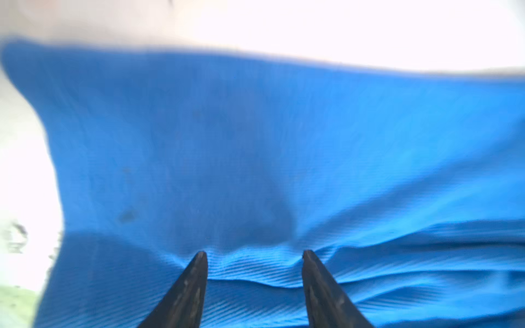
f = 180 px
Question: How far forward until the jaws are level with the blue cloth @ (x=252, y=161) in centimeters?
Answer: 2.6 cm.

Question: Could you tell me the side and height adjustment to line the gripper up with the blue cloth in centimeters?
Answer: Left by 0.1 cm, up by 4.2 cm.

